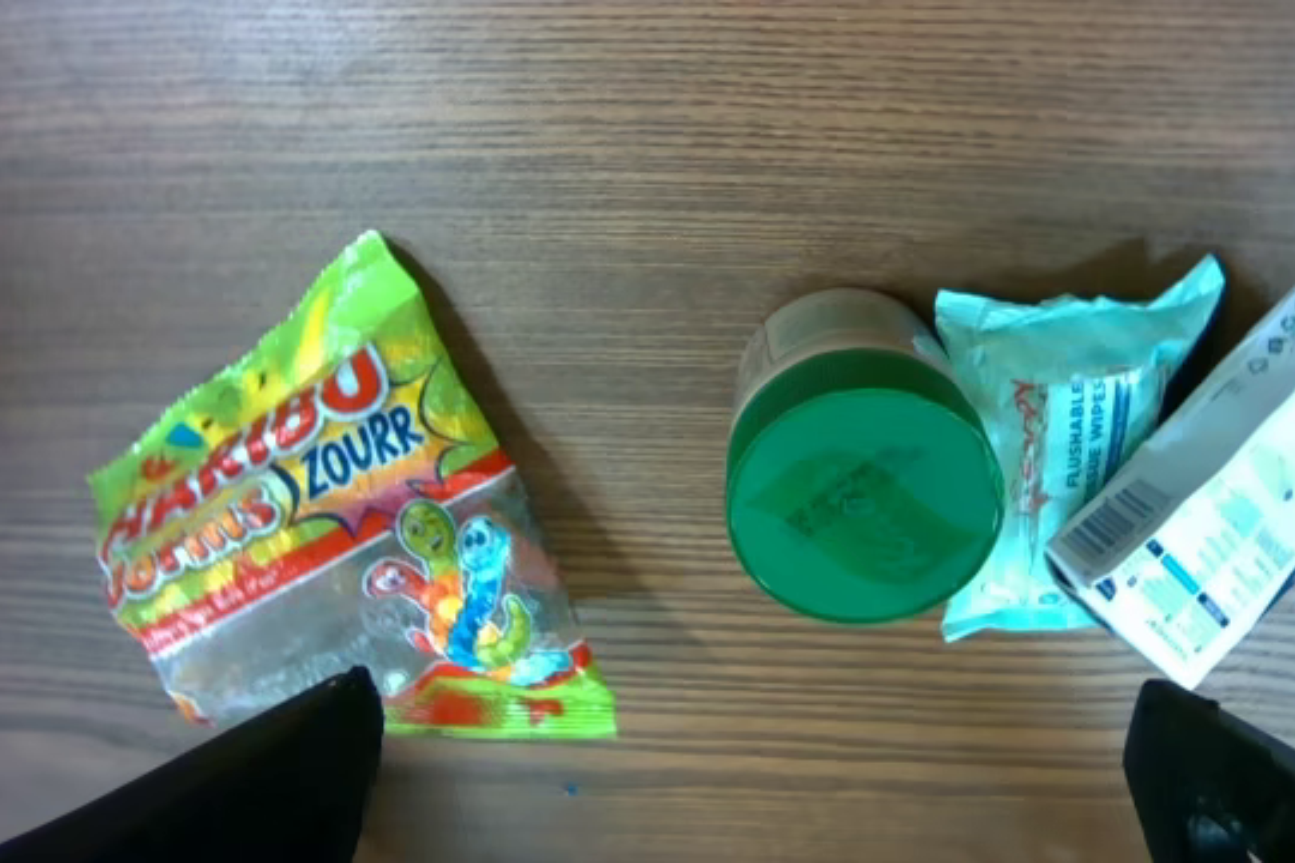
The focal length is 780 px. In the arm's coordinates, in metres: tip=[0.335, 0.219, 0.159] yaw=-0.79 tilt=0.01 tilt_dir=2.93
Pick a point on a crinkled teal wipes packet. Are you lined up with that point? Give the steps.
Crinkled teal wipes packet: at (1065, 363)
Spot straight below the gripper: (758, 397)
Offset right in the image ≈ 0.088 m
Offset up in the image ≈ -0.004 m
Image right, in the arm's axes = (cos(yaw), sin(yaw)) = (cos(-0.79), sin(-0.79)) = (0.704, -0.710)
Image up, in the arm's axes = (-sin(yaw), cos(yaw)) = (0.710, 0.704)
Move = offset right · image right + offset up · image up = 0.088 · (0.704, -0.710) + (-0.004) · (0.710, 0.704) = (0.059, -0.065) m
Goal = tip + move = (0.335, 0.219) + (0.059, -0.065) = (0.394, 0.154) m
Length of the move = √(0.059² + (-0.065)²) = 0.088 m
Lined up (within 0.02 m)? 0.088 ≥ 0.02, so no
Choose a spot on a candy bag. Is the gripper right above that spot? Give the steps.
Candy bag: at (320, 540)
Spot straight below the gripper: (758, 397)
Offset right in the image ≈ -0.131 m
Offset up in the image ≈ -0.056 m
Image right, in the arm's axes = (cos(yaw), sin(yaw)) = (cos(-0.79), sin(-0.79)) = (0.704, -0.710)
Image up, in the arm's axes = (-sin(yaw), cos(yaw)) = (0.710, 0.704)
Move = offset right · image right + offset up · image up = -0.131 · (0.704, -0.710) + (-0.056) · (0.710, 0.704) = (-0.132, 0.054) m
Goal = tip + move = (0.335, 0.219) + (-0.132, 0.054) = (0.203, 0.273) m
Length of the move = √((-0.132)² + 0.054²) = 0.143 m
Lined up (within 0.02 m)? 0.143 ≥ 0.02, so no
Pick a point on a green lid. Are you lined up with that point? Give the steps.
Green lid: at (864, 468)
Spot straight below the gripper: (758, 397)
Offset right in the image ≈ 0.026 m
Offset up in the image ≈ -0.013 m
Image right, in the arm's axes = (cos(yaw), sin(yaw)) = (cos(-0.79), sin(-0.79)) = (0.704, -0.710)
Image up, in the arm's axes = (-sin(yaw), cos(yaw)) = (0.710, 0.704)
Move = offset right · image right + offset up · image up = 0.026 · (0.704, -0.710) + (-0.013) · (0.710, 0.704) = (0.009, -0.028) m
Goal = tip + move = (0.335, 0.219) + (0.009, -0.028) = (0.344, 0.191) m
Length of the move = √(0.009² + (-0.028)²) = 0.029 m
Lined up (within 0.02 m)? 0.029 ≥ 0.02, so no
